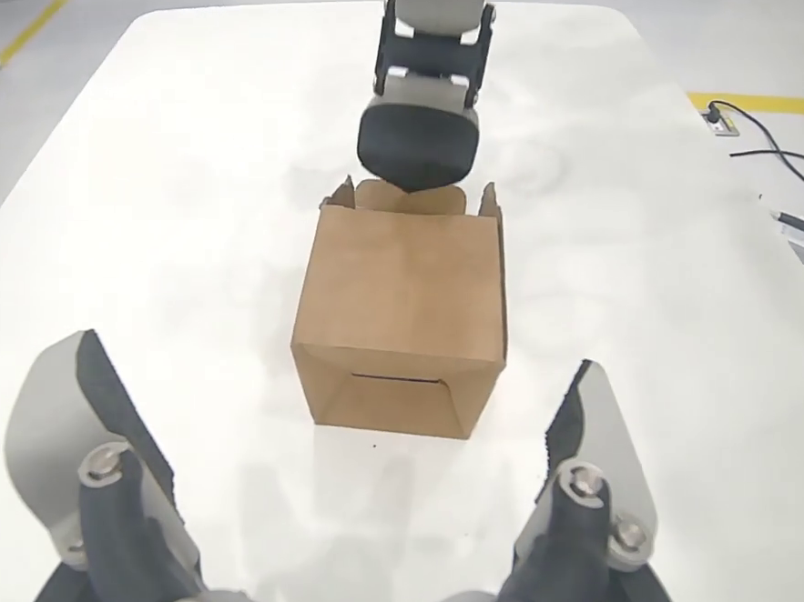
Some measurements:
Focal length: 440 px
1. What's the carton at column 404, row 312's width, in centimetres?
Approx. 8.0 cm
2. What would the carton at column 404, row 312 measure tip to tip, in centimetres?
Approx. 12.3 cm
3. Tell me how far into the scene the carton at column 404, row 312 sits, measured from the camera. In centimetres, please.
Approx. 17.0 cm
